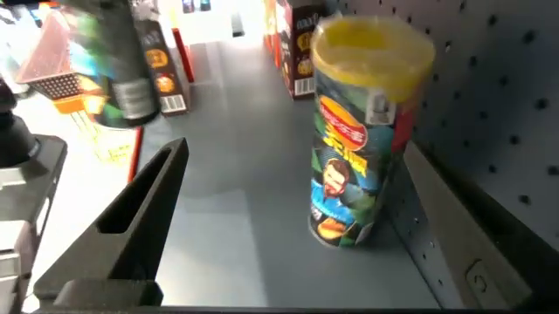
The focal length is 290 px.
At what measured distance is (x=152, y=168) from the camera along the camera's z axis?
9.9 centimetres

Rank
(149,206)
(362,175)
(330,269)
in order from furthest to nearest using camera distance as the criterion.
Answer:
1. (330,269)
2. (362,175)
3. (149,206)

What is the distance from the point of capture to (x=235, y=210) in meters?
0.351

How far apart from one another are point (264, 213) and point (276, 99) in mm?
225

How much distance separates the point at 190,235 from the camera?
326 millimetres

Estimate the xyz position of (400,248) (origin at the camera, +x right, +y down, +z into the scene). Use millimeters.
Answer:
(133, 99, 309)

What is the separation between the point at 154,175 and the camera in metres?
0.098

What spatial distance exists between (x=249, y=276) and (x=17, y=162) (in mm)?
497

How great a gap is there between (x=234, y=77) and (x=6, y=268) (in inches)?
18.05

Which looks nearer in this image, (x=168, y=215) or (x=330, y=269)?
(x=168, y=215)

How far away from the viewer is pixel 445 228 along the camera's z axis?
0.300ft

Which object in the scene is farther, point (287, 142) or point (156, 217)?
point (287, 142)

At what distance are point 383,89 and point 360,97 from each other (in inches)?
0.55

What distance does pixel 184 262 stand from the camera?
0.303 meters

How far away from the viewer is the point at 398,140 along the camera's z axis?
192mm

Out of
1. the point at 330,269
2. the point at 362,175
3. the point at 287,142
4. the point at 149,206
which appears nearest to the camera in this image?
the point at 149,206

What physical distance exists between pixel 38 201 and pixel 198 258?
0.367m

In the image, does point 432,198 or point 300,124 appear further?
point 300,124

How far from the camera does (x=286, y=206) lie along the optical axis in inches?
13.93

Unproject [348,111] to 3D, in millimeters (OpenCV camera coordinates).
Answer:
(44, -30, 179)

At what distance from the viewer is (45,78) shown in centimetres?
68.7

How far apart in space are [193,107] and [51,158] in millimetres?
309

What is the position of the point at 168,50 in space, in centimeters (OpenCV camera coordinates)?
(-15.3, -15.0, 39.0)
